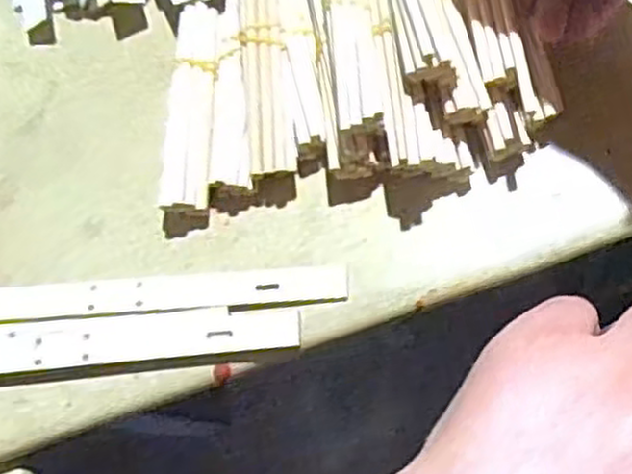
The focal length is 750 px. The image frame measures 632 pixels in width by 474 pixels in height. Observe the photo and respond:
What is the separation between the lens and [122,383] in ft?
1.166

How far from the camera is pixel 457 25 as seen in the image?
337 millimetres

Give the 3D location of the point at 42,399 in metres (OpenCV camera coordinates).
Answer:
(-0.110, 0.068, 0.355)

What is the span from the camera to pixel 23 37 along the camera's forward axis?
42.1 centimetres

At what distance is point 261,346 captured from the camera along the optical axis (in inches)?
13.44

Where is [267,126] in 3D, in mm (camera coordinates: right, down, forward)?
(-19, -51, 357)

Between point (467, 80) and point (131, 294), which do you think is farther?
point (131, 294)

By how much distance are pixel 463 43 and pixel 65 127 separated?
199 millimetres

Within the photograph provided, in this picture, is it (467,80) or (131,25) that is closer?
(467,80)

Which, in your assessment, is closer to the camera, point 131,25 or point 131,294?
point 131,294

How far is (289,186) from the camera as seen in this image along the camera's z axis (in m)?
0.366

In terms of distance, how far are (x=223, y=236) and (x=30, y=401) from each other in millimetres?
103

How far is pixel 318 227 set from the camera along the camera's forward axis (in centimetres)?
35.9

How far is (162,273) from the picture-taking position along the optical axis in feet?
1.201

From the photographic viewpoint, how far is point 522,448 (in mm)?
190

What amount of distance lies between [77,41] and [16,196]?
0.274ft

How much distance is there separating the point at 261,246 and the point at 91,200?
8.6cm

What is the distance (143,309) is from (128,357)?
0.022m

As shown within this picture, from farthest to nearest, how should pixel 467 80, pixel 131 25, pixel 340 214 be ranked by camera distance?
pixel 131 25
pixel 340 214
pixel 467 80

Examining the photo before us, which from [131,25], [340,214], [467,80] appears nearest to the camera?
[467,80]

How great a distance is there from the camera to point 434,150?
1.094 feet

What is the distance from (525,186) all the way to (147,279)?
0.581 ft

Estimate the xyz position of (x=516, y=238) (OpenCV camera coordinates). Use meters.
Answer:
(0.093, 0.001, 0.337)
